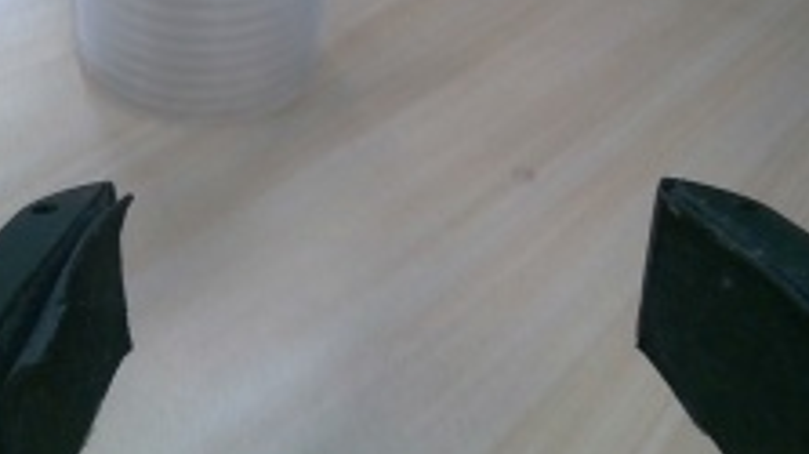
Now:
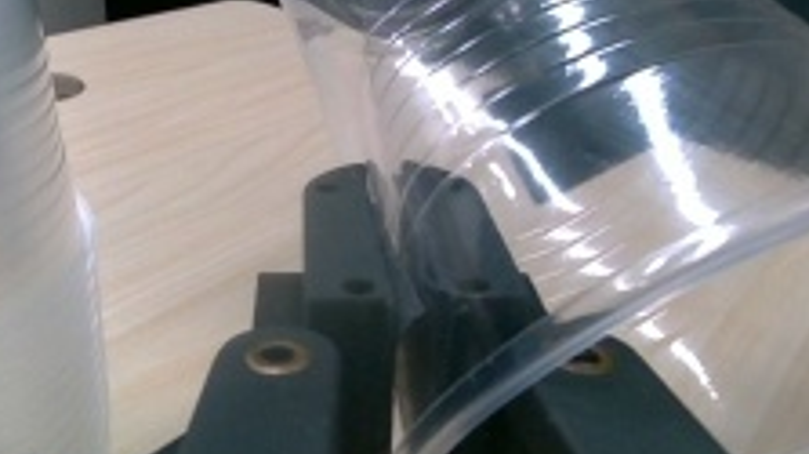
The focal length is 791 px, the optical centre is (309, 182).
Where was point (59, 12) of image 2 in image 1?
out of view
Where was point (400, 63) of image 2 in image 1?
out of view
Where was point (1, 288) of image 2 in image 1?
out of view
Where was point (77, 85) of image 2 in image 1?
out of view
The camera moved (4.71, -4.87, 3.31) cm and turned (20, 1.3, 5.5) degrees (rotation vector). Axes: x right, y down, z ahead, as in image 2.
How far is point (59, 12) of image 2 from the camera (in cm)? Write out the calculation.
Match in image 1: out of view, so can't triangulate
Depth by eye ≈ 177.3 cm
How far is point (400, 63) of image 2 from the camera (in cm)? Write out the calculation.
Match in image 1: out of view, so can't triangulate
Depth by eye ≈ 10.6 cm
